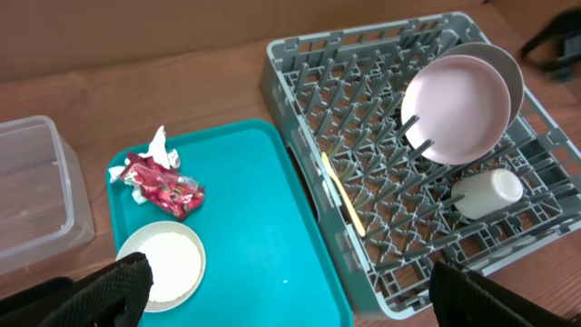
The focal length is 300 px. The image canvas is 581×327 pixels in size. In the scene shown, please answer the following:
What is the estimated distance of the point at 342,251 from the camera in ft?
1.455

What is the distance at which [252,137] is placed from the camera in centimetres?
56.2

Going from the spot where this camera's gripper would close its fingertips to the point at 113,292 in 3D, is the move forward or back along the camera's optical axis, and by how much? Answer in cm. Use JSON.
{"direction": "back", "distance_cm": 1.9}

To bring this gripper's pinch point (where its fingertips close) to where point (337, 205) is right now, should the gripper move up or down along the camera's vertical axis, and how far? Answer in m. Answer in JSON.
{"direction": "down", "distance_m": 0.026}

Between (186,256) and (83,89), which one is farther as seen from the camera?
(83,89)

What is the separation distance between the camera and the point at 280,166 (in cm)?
54.5

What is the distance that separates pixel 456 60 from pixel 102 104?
638 mm

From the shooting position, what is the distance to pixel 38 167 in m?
0.480

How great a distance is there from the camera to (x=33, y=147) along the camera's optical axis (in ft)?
1.458

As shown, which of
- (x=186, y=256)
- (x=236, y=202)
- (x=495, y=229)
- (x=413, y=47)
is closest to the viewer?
(x=186, y=256)

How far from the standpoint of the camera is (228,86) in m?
0.609

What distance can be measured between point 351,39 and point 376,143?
227mm

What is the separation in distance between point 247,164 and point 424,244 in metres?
0.342

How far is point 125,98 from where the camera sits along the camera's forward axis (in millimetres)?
562

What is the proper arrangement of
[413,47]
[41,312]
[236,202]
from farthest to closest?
[413,47] → [236,202] → [41,312]

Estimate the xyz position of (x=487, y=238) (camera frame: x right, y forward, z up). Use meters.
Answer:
(0.358, 0.535, -0.135)

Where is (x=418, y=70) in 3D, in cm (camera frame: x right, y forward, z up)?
(28.7, 66.5, 21.3)

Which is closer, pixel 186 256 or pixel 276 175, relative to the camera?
pixel 186 256

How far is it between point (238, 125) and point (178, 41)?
0.229 m

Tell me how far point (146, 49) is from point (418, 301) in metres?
0.658

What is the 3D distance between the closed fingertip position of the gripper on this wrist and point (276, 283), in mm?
395

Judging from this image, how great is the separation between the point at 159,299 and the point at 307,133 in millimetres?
326

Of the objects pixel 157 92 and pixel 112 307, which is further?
pixel 157 92

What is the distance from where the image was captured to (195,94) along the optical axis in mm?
590

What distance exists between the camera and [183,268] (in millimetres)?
437

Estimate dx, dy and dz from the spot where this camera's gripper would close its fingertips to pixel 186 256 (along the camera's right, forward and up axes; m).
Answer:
(-0.157, 0.348, -0.105)

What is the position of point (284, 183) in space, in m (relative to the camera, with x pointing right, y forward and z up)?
(-0.012, 0.532, -0.035)
